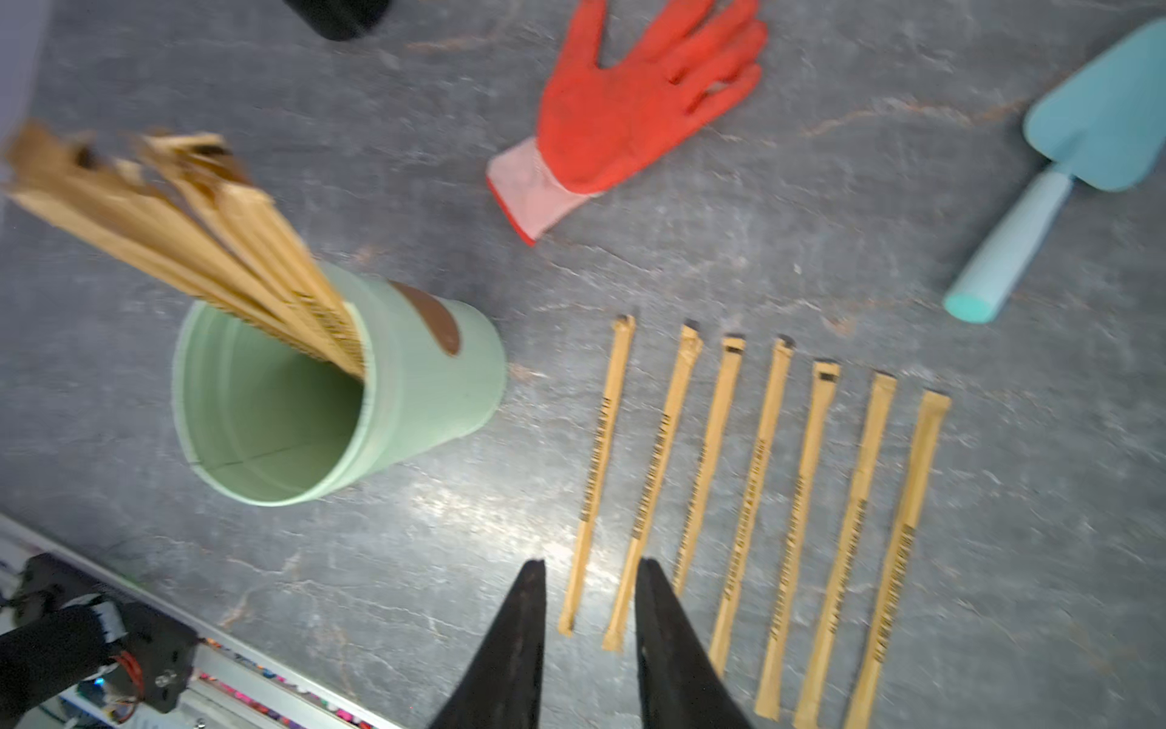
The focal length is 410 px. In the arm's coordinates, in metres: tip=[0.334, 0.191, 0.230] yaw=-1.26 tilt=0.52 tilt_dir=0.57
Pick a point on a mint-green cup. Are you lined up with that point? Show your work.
Mint-green cup: at (285, 431)
Where the gripper would land: (629, 436)
Error right in the picture: about -0.191 m
Error up in the picture: about 0.013 m
Picture right, in the arm's axes = (cos(yaw), sin(yaw)) = (cos(-1.26), sin(-1.26)) = (0.306, -0.952)
Picture up, in the arm's axes = (-sin(yaw), cos(yaw)) = (0.952, 0.306)
Move = error right * picture right + error up * picture up = -0.191 * (0.306, -0.952) + 0.013 * (0.952, 0.306) = (-0.046, 0.186) m
Target = tip + move = (0.334, 0.191) + (-0.046, 0.186) = (0.288, 0.377) m
Length of the move = sqrt((-0.046)^2 + 0.186^2) = 0.192 m
Lined up (within 0.02 m)? 0.192 >= 0.02, so no
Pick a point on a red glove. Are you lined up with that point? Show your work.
Red glove: at (617, 115)
Where the gripper would land: (629, 436)
Error right in the picture: about -0.009 m
Error up in the picture: about 0.223 m
Picture right, in the arm's axes = (cos(yaw), sin(yaw)) = (cos(-1.26), sin(-1.26)) = (0.306, -0.952)
Picture up, in the arm's axes = (-sin(yaw), cos(yaw)) = (0.952, 0.306)
Move = error right * picture right + error up * picture up = -0.009 * (0.306, -0.952) + 0.223 * (0.952, 0.306) = (0.210, 0.077) m
Target = tip + move = (0.334, 0.191) + (0.210, 0.077) = (0.544, 0.268) m
Length of the move = sqrt(0.210^2 + 0.077^2) = 0.224 m
Lined up (within 0.02 m)? 0.224 >= 0.02, so no
